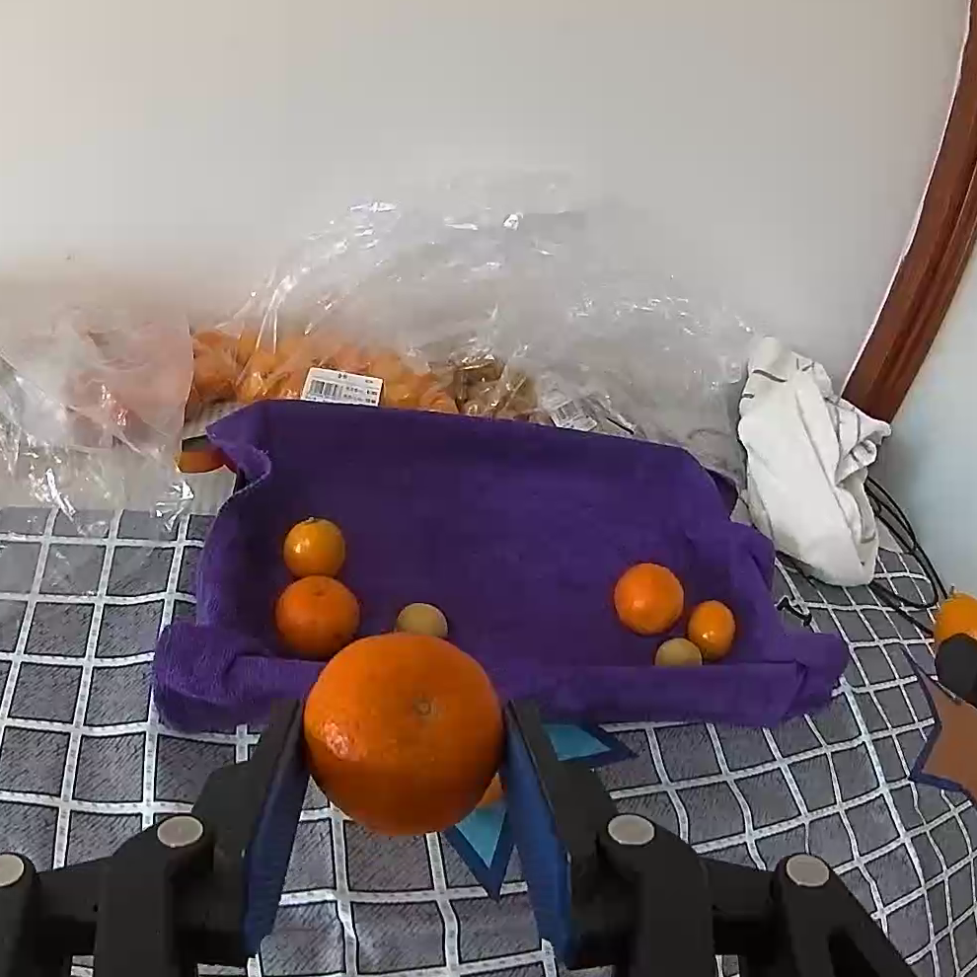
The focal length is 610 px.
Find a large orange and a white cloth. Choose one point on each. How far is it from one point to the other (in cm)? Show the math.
Large orange: pixel (404, 733), depth ~ 10.2 cm
White cloth: pixel (809, 444), depth ~ 40.6 cm
Difference in the image plane ~ 35.2 cm
Depth difference = 40.6 - 10.2 = 30.4 cm
Straight-line distance = sqrt(difference in the image plane**2 + depth difference**2) = sqrt(35.2**2 + 30.4**2) = 46.5 cm
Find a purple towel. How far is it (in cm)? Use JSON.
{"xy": [513, 529], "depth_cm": 38.9}
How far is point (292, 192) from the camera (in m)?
0.41
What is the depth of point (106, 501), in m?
0.34
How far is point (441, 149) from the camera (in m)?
0.40
